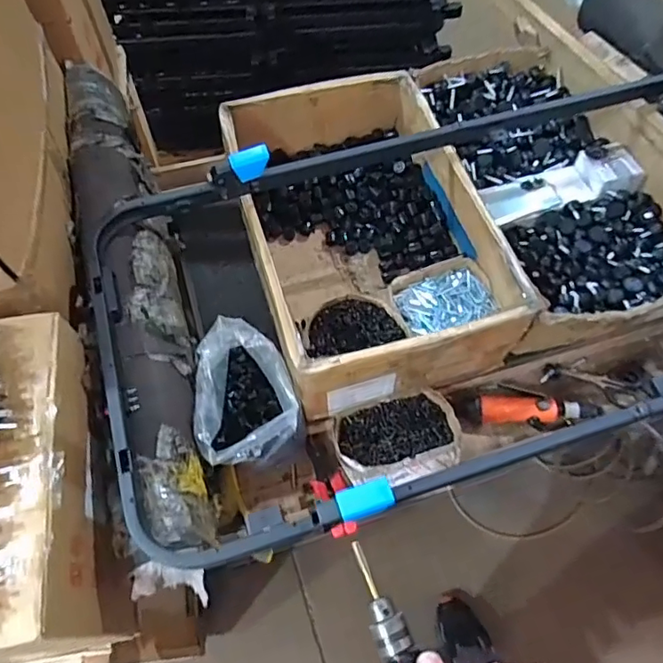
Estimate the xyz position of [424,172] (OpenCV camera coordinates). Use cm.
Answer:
(17.0, -28.9, 99.3)

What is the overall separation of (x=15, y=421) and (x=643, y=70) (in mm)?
1210

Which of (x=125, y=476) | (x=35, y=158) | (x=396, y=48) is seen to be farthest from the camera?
(x=396, y=48)

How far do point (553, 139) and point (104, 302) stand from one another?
84.4 cm

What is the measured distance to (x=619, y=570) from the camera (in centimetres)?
134.8

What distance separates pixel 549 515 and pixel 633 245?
79.4cm

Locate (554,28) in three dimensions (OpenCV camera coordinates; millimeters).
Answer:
(434, -588, 1061)

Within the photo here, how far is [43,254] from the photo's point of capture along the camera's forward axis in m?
0.691

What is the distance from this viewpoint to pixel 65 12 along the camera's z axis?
0.922 meters

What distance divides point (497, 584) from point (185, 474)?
113.5 centimetres

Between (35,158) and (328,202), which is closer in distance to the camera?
(35,158)

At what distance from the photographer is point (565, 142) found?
1.016 m

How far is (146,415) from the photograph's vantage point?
0.655 meters

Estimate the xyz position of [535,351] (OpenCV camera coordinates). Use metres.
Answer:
(0.328, 0.033, 0.887)

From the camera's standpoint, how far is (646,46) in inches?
40.80

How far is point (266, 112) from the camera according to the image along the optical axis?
95.7 centimetres

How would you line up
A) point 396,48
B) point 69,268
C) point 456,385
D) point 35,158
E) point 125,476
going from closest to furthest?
point 125,476 < point 35,158 < point 69,268 < point 456,385 < point 396,48

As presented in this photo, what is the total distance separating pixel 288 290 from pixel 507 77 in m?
0.635

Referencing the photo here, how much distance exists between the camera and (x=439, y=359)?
749 millimetres

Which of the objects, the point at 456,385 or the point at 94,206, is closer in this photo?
the point at 94,206

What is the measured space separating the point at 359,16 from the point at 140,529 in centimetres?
149.5

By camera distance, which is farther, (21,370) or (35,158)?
(35,158)

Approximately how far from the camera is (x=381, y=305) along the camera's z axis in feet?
2.767
